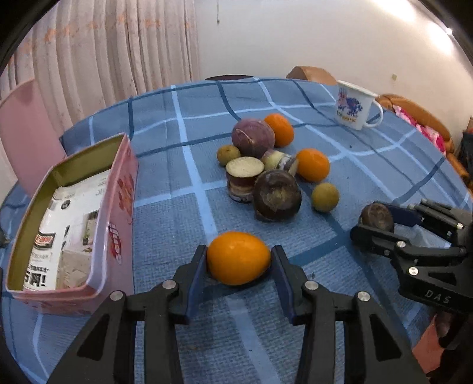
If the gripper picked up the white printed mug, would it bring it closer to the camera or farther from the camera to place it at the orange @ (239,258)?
closer

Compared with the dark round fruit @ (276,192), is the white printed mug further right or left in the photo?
right

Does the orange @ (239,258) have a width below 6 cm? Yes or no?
yes

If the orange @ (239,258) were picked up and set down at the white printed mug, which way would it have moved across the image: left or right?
right

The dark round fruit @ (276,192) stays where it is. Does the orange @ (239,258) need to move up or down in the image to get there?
up

